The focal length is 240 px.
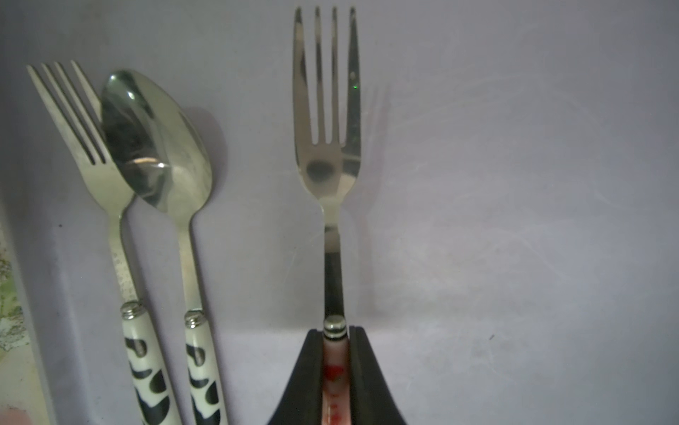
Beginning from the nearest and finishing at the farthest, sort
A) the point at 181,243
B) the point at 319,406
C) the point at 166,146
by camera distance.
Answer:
1. the point at 319,406
2. the point at 166,146
3. the point at 181,243

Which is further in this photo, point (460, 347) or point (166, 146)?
point (460, 347)

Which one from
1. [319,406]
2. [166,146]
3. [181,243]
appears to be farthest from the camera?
[181,243]

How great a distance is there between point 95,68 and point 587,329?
25.1cm

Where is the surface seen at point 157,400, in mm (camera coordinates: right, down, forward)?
(-88, 89, 117)

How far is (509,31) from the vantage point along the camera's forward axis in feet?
0.310

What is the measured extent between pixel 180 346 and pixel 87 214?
0.073 meters

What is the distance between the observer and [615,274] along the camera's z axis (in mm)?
113

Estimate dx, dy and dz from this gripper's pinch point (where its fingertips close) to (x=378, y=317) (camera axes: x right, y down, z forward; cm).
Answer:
(2.1, 0.1, 2.3)

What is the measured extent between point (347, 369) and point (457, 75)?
115mm

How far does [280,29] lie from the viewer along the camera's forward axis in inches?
3.72

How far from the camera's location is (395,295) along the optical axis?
0.116 metres

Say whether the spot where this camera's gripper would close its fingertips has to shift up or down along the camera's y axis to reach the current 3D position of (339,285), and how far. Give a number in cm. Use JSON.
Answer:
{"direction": "up", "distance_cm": 2.3}

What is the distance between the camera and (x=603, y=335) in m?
0.119

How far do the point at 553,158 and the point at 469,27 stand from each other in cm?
6.4

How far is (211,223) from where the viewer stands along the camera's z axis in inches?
4.31

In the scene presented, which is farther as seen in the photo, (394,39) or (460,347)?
(460,347)

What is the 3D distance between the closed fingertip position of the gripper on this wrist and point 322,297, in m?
0.024

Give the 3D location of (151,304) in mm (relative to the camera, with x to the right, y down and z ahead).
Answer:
(-91, 45, 117)

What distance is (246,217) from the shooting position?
4.29 inches

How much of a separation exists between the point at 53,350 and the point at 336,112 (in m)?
0.172

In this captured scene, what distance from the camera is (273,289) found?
4.57 inches

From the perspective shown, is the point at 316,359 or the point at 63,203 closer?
the point at 316,359

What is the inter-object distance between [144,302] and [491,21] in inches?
7.62

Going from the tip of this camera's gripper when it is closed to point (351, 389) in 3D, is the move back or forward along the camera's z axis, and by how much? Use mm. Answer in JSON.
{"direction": "back", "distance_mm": 22}

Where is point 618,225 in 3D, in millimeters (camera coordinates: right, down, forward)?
(130, 8, 109)

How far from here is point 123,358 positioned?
0.124 metres
